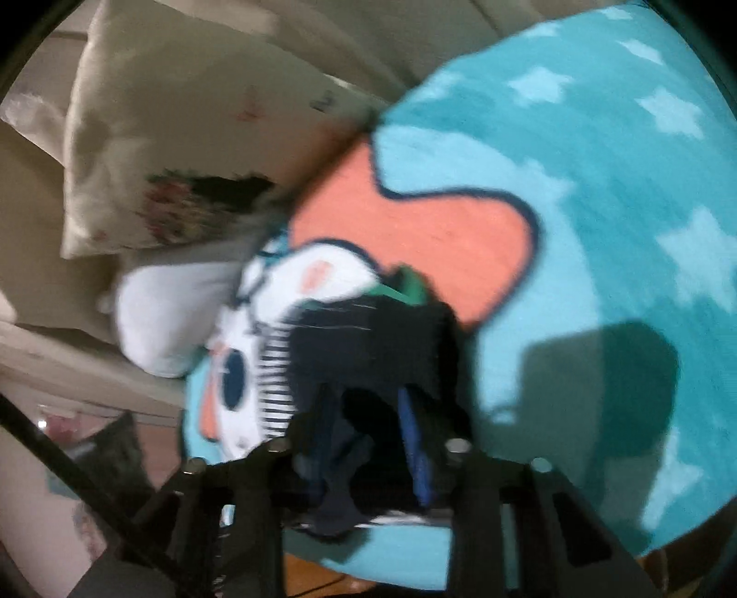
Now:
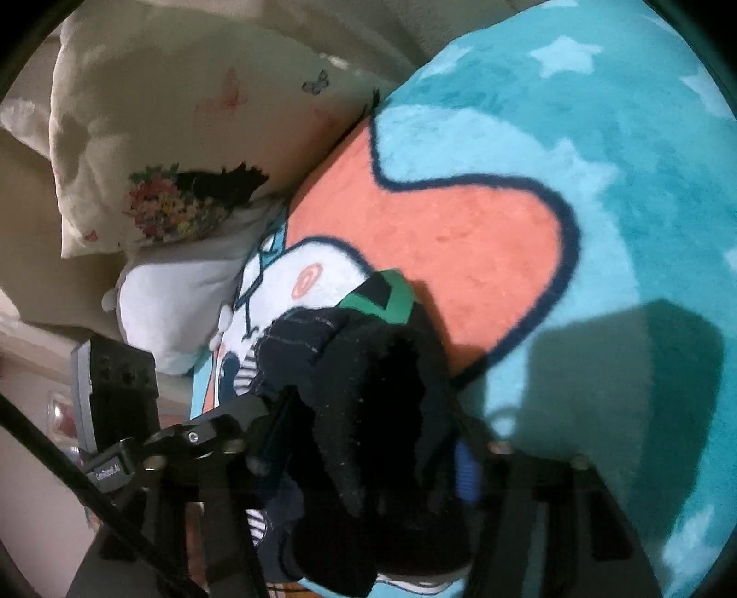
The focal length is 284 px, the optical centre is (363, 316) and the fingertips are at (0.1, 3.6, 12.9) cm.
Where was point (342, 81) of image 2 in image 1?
[345, 100]
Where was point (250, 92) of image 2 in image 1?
[266, 107]
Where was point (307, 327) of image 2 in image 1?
[348, 313]
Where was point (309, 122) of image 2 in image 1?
[314, 136]
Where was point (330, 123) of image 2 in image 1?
[332, 138]
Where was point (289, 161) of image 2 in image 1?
[293, 171]
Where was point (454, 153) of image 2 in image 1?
[445, 169]
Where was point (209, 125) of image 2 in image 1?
[228, 135]
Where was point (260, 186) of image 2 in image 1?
[262, 193]
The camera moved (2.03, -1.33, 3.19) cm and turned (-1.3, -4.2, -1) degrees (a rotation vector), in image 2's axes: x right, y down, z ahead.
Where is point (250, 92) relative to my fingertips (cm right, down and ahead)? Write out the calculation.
Same point in image 1: (266, 107)
Lens distortion: too large to triangulate
Estimated depth ≈ 15.4 cm
Right of the camera ≈ -8.7 cm
Down from the camera ≈ -17.4 cm
Offset = (right, down, depth) − fingertips = (-8.7, -17.4, 15.4) − (0.1, 3.6, 12.9) = (-8.8, -21.0, 2.5) cm
Would closing now pinch that exact spot? no
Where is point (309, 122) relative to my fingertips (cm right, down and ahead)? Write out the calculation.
Same point in image 1: (314, 136)
Lens distortion: too large to triangulate
Estimated depth ≈ 20.7 cm
Right of the camera ≈ -4.8 cm
Down from the camera ≈ -17.4 cm
Offset = (right, down, depth) − fingertips = (-4.8, -17.4, 20.7) − (0.1, 3.6, 12.9) = (-4.9, -21.0, 7.8) cm
Would closing now pinch that exact spot? no
